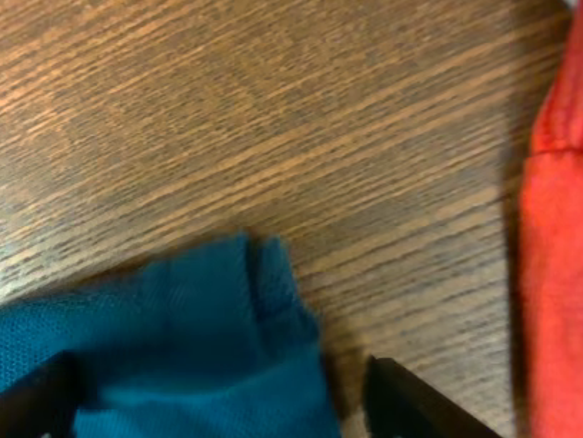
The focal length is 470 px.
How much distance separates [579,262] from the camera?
0.104 m

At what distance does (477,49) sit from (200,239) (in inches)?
2.87

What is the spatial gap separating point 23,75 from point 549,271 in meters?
0.123

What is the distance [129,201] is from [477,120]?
0.079 metres

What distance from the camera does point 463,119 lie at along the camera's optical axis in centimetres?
10.5

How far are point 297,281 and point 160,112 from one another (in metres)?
0.049

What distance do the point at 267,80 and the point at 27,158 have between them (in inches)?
2.28

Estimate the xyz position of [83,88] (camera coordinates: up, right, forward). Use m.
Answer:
(0.030, -0.047, 0.100)

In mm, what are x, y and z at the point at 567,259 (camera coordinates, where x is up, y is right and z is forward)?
(-8, 56, 103)

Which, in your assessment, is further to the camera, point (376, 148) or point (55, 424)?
point (376, 148)

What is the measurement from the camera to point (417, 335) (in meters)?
0.107

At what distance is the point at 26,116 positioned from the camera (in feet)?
0.326

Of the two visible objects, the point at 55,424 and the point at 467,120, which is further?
the point at 467,120

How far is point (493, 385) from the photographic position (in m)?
0.108

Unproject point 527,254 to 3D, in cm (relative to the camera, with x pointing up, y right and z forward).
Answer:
(-0.7, 4.9, 10.3)

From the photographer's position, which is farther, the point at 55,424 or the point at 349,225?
the point at 349,225

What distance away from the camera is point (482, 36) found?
104 mm

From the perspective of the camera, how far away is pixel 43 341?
0.098 metres

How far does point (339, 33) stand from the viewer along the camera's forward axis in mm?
103

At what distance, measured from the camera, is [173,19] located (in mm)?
100

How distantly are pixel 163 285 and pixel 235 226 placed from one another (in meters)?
0.020
